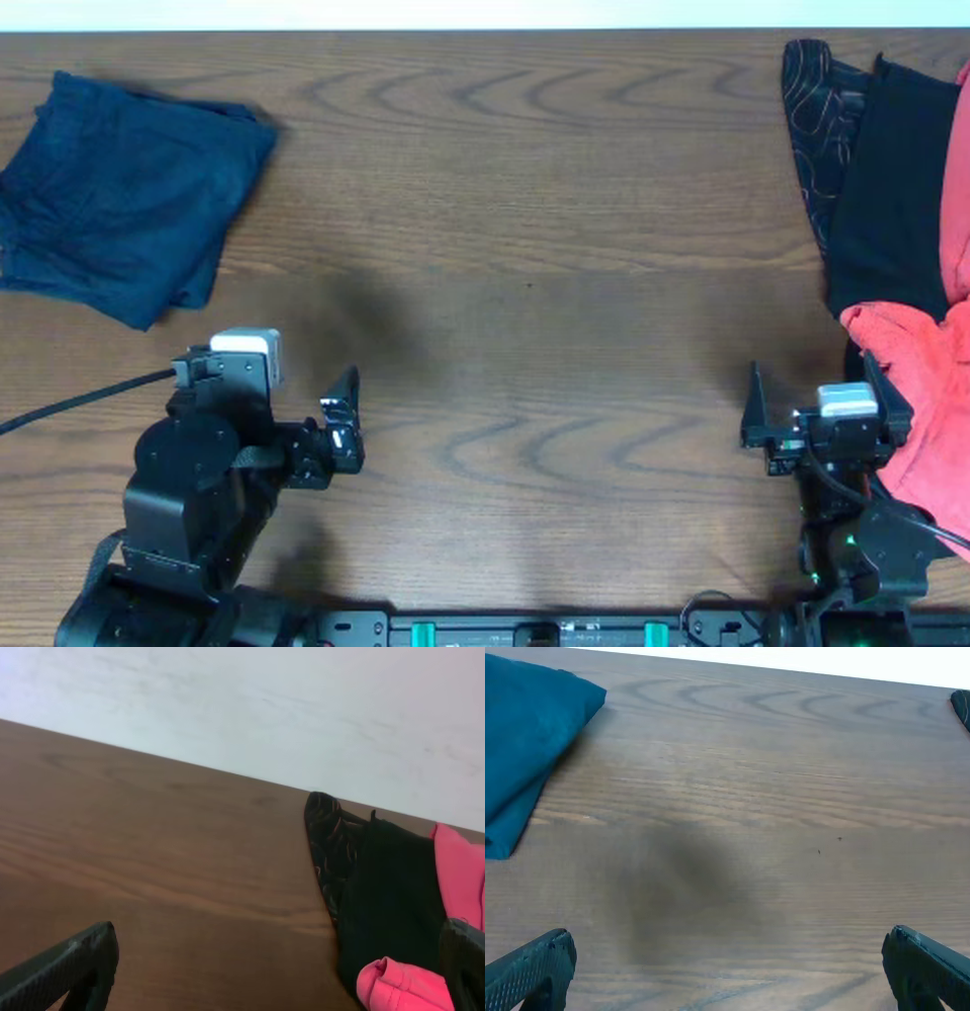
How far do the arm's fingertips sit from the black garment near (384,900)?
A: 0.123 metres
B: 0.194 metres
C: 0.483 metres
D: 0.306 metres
D
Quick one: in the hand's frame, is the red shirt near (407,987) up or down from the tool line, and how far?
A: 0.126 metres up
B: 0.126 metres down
B
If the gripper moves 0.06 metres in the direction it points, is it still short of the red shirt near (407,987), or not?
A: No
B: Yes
B
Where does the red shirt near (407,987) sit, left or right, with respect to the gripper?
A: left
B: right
B
